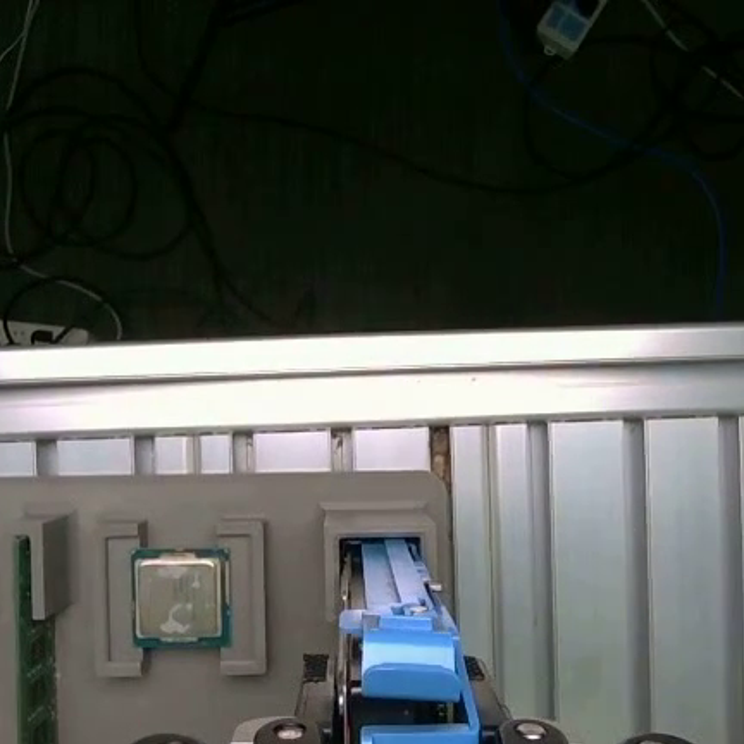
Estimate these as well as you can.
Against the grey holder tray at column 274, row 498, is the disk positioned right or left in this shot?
Right
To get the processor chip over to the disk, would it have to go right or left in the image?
Right
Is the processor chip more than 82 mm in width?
No
